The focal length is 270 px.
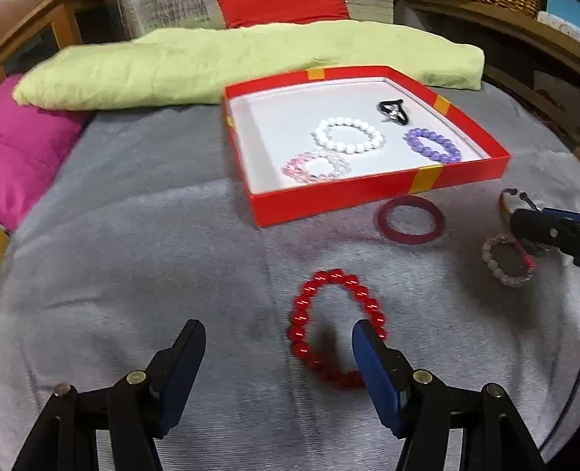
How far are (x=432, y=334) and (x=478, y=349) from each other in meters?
0.036

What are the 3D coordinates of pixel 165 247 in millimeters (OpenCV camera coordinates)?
(-97, 9, 193)

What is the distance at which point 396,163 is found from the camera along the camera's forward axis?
231 mm

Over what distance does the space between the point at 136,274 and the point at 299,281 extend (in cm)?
12.2

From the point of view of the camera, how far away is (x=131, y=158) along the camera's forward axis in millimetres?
292

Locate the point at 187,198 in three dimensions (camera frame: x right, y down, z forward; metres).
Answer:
(-0.092, -0.034, 0.228)

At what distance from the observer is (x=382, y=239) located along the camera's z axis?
0.180 metres

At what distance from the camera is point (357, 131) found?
0.267 meters

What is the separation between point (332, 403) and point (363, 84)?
1.379 feet

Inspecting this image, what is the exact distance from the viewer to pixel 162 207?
223 mm

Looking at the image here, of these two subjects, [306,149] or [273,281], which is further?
[306,149]

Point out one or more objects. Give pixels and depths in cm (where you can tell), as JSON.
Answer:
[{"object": "red bead bracelet", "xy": [334, 327]}, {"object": "grey blanket", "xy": [124, 260], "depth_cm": 18.7}]

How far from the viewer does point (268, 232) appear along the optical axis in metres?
0.195

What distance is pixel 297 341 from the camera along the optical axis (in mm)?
141

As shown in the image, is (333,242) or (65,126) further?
(65,126)

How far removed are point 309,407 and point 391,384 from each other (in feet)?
0.227

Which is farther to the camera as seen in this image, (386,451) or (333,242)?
(333,242)

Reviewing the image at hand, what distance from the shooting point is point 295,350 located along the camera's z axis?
0.137 meters
